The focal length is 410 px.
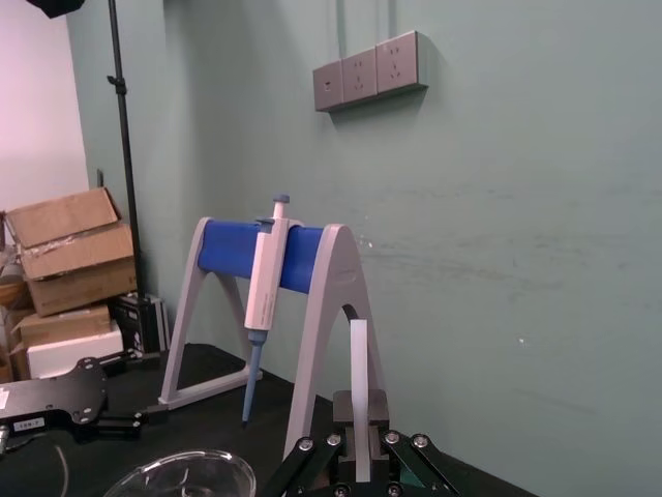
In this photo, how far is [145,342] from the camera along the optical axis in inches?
45.63

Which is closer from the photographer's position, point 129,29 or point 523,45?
point 523,45

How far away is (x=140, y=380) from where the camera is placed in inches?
27.14

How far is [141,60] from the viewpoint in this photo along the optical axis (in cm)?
157.9

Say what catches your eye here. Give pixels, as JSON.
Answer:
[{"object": "rod", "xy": [359, 382]}]

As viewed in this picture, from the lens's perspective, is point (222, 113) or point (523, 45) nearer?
point (523, 45)

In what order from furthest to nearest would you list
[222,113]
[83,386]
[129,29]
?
[129,29] → [222,113] → [83,386]

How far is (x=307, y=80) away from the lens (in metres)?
0.930

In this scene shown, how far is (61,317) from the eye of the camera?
5.142ft

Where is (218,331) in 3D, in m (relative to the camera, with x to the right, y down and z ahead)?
(-0.410, 0.270, 1.435)

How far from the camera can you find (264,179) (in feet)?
3.612

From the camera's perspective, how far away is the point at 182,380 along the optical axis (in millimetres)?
697

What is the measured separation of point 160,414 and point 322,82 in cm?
70.9

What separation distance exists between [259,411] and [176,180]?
3.759ft

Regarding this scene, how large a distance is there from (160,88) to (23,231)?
76.1 cm

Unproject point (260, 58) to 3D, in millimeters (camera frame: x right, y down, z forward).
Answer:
(-193, -507, 1045)

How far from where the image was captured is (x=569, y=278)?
597mm

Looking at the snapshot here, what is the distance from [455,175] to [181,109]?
107.2 cm
